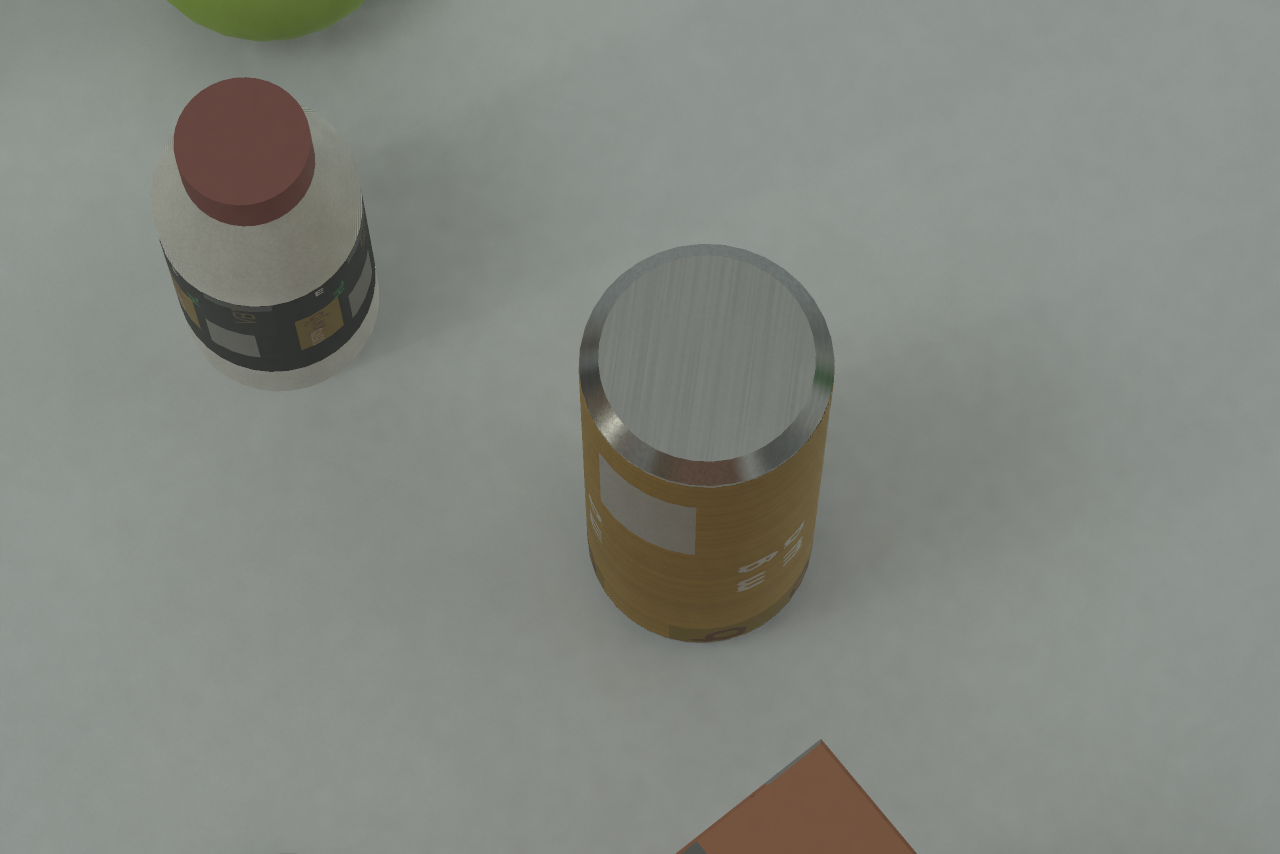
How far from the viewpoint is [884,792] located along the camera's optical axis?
0.97m

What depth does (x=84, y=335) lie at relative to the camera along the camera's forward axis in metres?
1.01

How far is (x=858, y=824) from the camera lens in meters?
0.78

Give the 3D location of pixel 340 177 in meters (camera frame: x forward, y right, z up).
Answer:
(0.936, -0.067, 0.056)

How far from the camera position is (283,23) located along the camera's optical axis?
3.267ft

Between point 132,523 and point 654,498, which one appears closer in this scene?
point 654,498

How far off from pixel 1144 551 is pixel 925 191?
10.4 centimetres

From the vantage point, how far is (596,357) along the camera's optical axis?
2.837 ft

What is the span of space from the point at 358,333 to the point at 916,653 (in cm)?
15.2

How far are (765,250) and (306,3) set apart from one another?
12.6 centimetres

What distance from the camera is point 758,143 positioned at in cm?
102.3

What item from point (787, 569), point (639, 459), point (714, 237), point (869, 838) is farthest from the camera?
point (714, 237)

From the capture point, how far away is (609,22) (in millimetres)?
1032

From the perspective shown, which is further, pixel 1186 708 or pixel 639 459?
pixel 1186 708

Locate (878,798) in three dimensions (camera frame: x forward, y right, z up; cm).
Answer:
(97.3, 5.5, -8.6)

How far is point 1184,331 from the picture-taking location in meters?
1.01

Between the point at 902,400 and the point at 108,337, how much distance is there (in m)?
0.19

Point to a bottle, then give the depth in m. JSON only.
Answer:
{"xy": [265, 236], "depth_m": 0.925}
